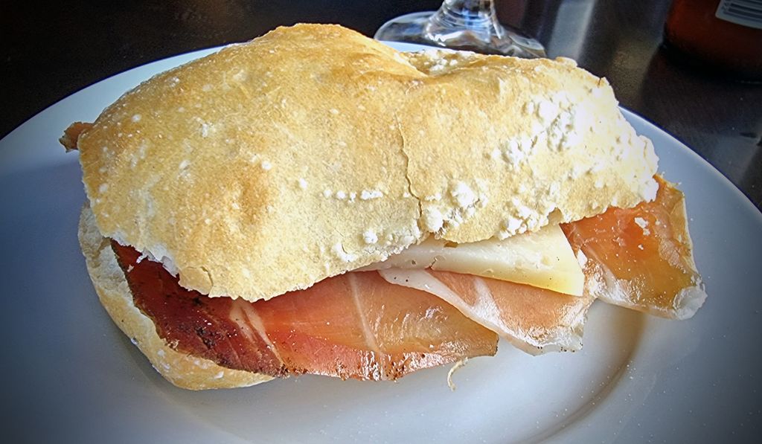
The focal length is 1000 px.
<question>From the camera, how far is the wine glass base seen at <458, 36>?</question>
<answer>The wine glass base seen at <458, 36> is at a depth of 16.9 in.</answer>
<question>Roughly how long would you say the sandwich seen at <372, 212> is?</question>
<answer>Along its longest axis, the sandwich seen at <372, 212> measures 6.0 in.</answer>
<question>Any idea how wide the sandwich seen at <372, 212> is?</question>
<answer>To grasp the sandwich seen at <372, 212>, the gripper must open about 3.4 in.</answer>
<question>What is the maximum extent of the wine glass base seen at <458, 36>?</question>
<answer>The length of the wine glass base seen at <458, 36> is about 2.8 in.</answer>
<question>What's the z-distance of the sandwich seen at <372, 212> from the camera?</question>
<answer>Along the camera's viewing axis, the sandwich seen at <372, 212> is 9.8 in out.</answer>
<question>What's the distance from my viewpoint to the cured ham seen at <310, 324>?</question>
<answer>Measured from the camera, the cured ham seen at <310, 324> is 10.1 in away.</answer>
